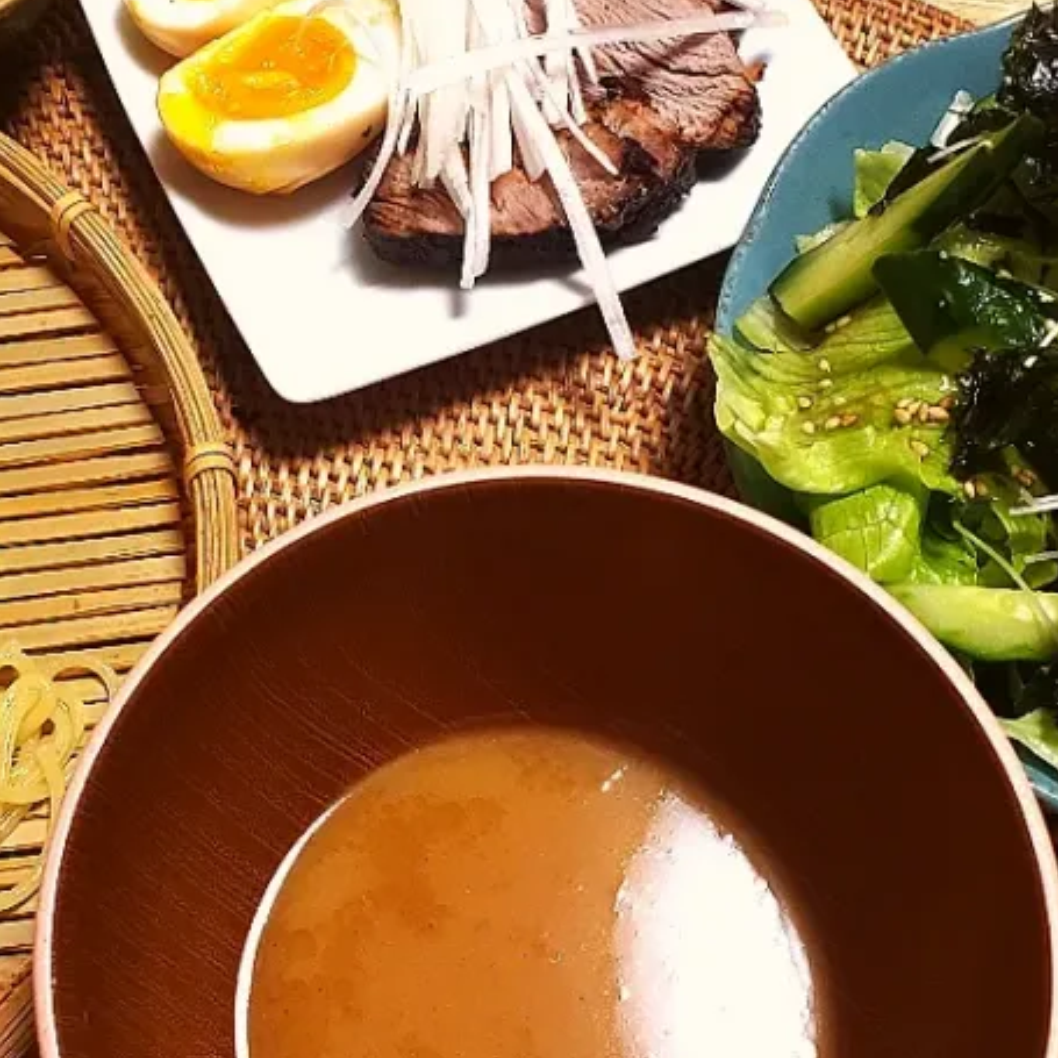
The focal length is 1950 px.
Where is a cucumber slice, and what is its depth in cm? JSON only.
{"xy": [896, 226], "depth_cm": 41.5}
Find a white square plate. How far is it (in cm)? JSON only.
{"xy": [331, 261], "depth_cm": 46.5}
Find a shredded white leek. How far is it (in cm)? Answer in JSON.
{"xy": [498, 40], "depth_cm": 48.7}
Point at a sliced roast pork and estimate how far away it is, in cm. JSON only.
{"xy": [633, 80], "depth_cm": 48.7}
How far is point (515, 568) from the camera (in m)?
0.366
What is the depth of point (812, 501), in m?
0.412
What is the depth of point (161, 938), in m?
0.347
